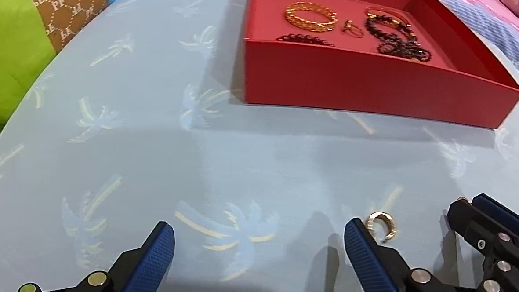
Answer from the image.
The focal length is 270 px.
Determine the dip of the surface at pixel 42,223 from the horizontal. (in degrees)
about 0 deg

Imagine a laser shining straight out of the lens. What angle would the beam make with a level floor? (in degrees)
about 52 deg

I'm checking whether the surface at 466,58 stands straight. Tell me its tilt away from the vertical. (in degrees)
about 4 deg

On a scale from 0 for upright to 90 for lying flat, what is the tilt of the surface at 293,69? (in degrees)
about 3 deg

